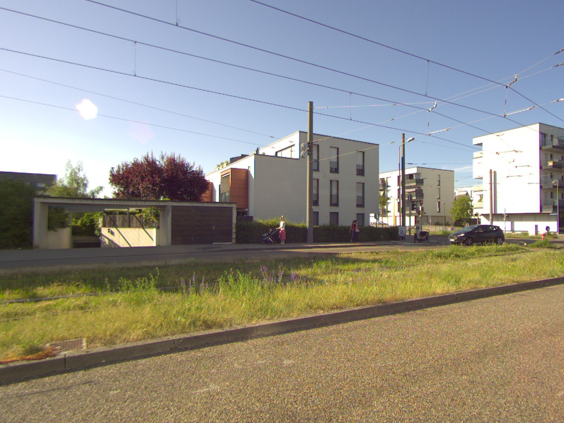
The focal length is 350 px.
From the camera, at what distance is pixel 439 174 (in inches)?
3112

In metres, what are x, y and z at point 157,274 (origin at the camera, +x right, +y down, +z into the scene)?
(-3.29, 1.60, 9.45)

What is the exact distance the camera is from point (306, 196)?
25.6m

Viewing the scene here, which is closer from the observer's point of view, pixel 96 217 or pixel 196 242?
pixel 196 242

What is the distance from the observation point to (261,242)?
22.6 metres

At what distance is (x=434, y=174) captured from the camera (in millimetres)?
78412

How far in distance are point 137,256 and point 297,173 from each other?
58.7 feet

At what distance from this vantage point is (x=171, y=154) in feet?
98.0

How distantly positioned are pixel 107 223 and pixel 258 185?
13329mm

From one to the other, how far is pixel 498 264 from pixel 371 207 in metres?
24.1

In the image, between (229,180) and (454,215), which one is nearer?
(229,180)

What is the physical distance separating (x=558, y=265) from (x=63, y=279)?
494 inches

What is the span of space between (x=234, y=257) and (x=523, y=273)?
30.4 ft

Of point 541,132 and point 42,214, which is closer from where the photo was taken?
point 42,214

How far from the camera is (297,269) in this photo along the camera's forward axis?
10.5 m

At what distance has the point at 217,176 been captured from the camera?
120ft

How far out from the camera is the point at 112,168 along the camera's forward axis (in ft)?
109

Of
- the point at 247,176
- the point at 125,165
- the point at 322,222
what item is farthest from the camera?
the point at 125,165

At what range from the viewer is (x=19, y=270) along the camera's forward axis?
390 inches

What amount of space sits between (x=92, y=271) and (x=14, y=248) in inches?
390

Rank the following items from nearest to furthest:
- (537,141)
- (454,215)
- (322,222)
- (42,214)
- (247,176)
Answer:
(42,214)
(322,222)
(247,176)
(537,141)
(454,215)

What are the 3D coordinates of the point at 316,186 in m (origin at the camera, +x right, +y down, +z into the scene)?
(3.10, -2.08, 31.26)

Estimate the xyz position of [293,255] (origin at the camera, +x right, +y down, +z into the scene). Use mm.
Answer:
(487, 1732, 14302)
